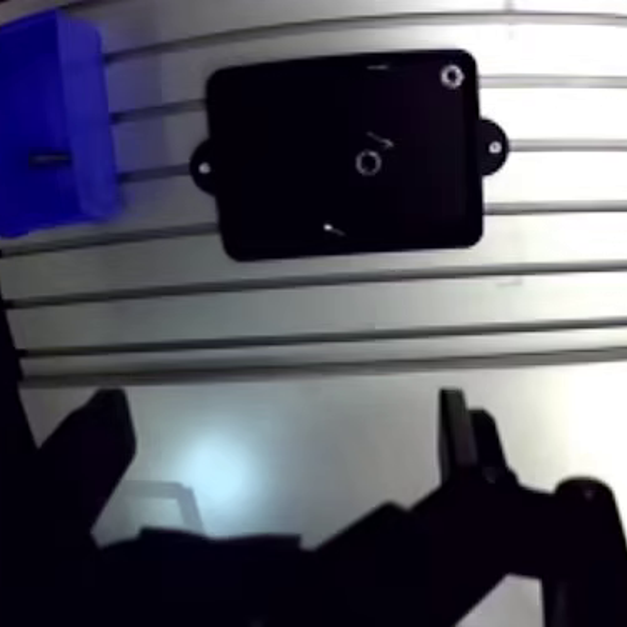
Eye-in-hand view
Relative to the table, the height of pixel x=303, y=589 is four hundred twenty-four millimetres.
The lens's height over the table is four hundred ninety millimetres.
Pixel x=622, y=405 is zero millimetres above the table.
